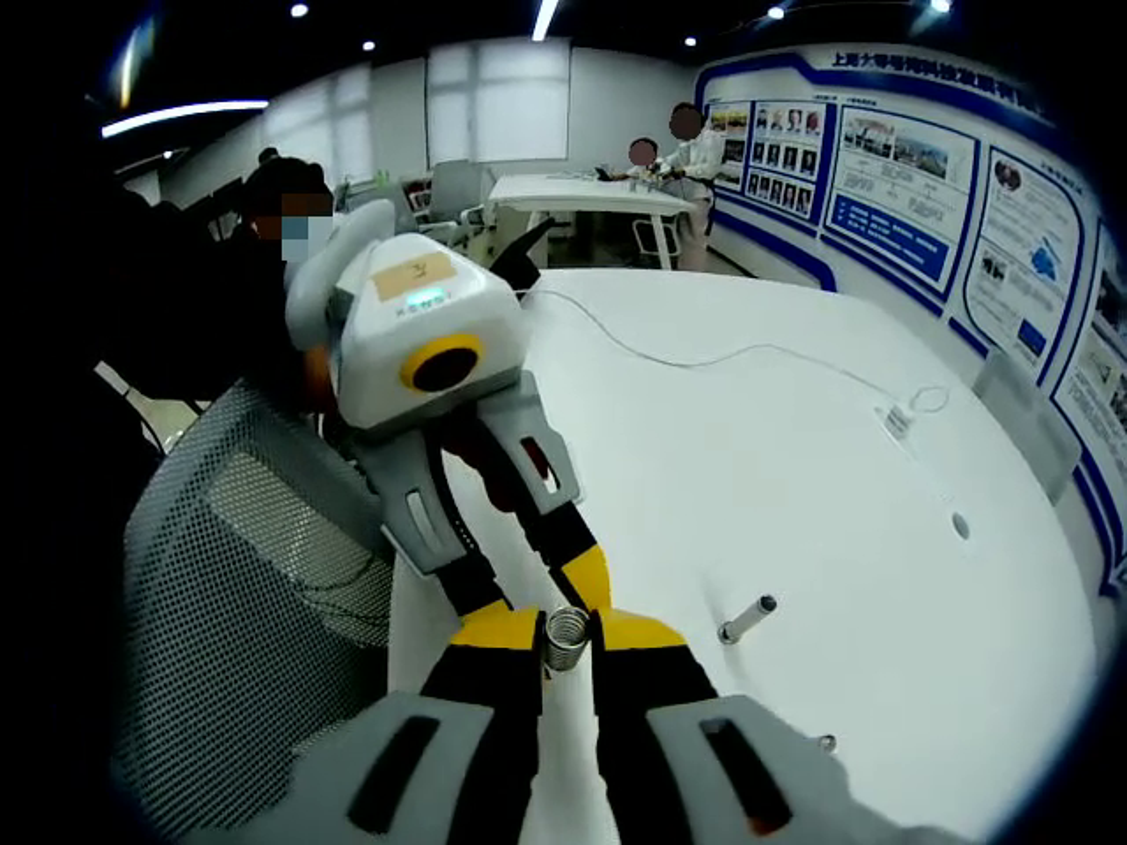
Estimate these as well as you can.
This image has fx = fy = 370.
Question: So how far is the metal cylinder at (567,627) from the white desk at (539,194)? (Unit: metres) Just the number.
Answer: 2.157

